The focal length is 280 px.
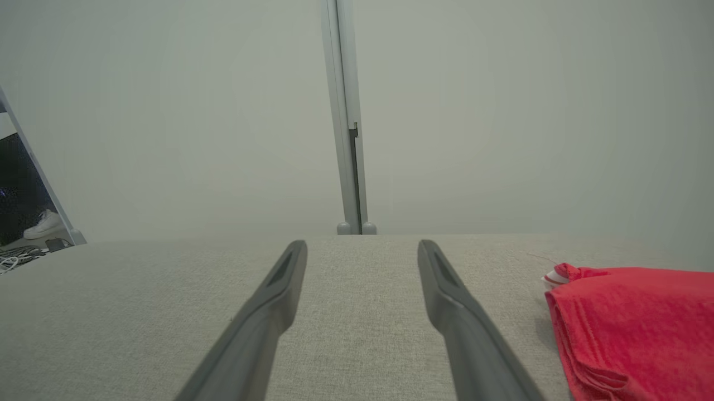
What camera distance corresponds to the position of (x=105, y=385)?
209 millimetres

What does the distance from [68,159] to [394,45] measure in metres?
0.993

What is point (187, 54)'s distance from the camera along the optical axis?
2.066ft

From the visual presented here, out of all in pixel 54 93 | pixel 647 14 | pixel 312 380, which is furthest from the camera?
pixel 54 93

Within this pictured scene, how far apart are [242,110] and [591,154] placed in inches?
31.92

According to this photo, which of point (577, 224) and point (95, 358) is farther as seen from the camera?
point (577, 224)

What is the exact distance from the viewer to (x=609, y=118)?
55.6 cm

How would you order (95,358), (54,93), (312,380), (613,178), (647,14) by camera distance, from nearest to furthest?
(312,380), (95,358), (647,14), (613,178), (54,93)

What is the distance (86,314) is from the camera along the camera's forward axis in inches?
11.42

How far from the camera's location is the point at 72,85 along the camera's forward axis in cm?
69.9

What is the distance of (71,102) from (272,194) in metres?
0.606

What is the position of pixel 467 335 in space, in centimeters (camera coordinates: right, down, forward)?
(2.8, 2.8, 6.8)

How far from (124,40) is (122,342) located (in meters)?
0.750

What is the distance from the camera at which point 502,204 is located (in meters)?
0.673

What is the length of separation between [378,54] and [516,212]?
0.490 m

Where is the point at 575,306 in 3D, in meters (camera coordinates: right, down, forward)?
(0.161, 0.061, 0.197)

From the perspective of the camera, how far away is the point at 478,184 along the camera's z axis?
66.1 cm

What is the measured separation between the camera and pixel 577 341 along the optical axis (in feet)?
0.631

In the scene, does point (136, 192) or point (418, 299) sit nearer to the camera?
point (418, 299)

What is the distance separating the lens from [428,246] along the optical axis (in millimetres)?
99

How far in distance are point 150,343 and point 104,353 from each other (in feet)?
0.134

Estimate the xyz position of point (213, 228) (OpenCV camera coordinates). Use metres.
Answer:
(-0.432, 0.016, 0.836)

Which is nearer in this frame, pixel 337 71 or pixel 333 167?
pixel 337 71
